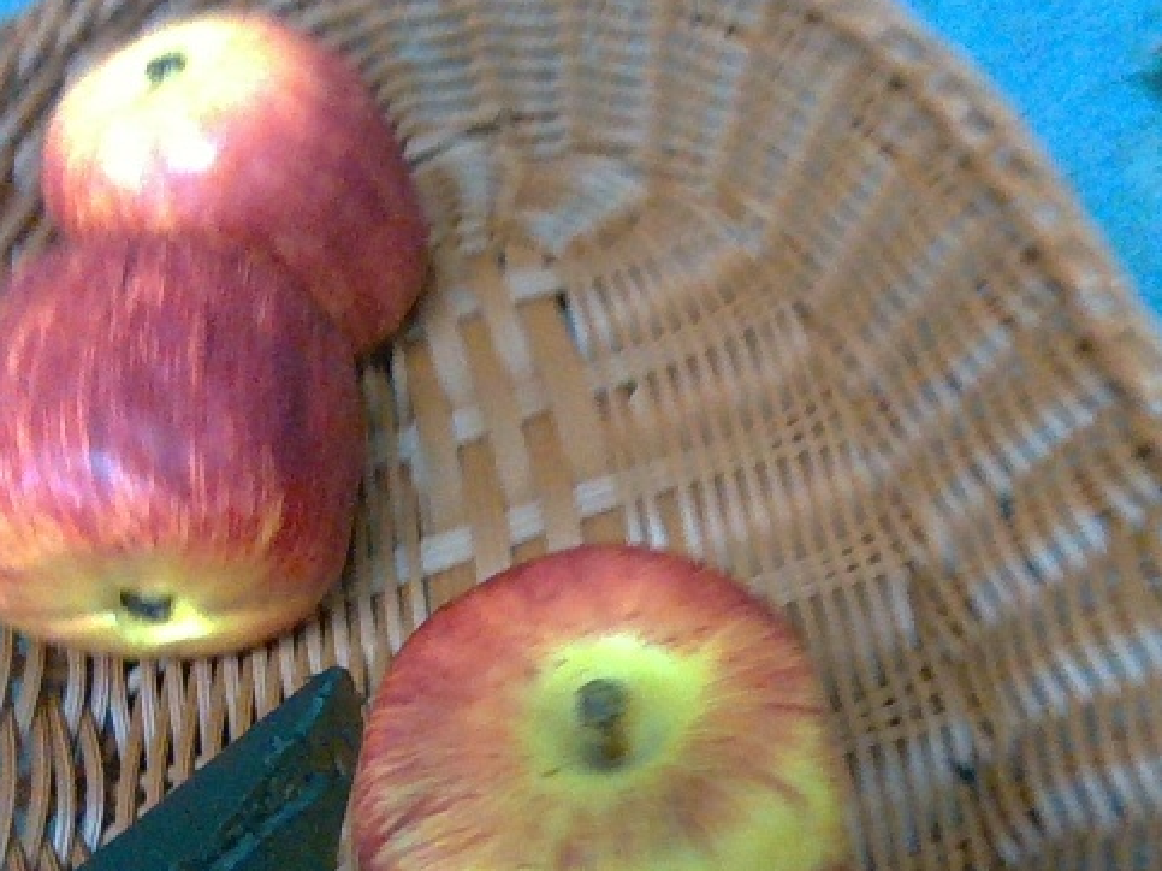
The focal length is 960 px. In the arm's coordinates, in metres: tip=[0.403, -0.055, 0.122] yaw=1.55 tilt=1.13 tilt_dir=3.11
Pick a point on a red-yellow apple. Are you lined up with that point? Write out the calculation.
Red-yellow apple: pixel (600, 804)
Spot straight below the gripper: (728, 764)
Gap right in the image ≈ -0.016 m
Gap up in the image ≈ -0.005 m
Image right, in the arm's axes = (cos(yaw), sin(yaw)) = (cos(1.55), sin(1.55)) = (0.021, 1.000)
Image up, in the arm's axes = (-sin(yaw), cos(yaw)) = (-1.000, 0.021)
Move = gap right · image right + gap up · image up = -0.016 · (0.021, 1.000) + (-0.005) · (-1.000, 0.021) = (0.005, -0.016) m
New position = tip + move = (0.403, -0.055) + (0.005, -0.016) = (0.408, -0.071) m
Length of the move = √(0.005² + (-0.016)²) = 0.017 m
Lined up (within 0.02 m)? 0.017 < 0.02, so yes
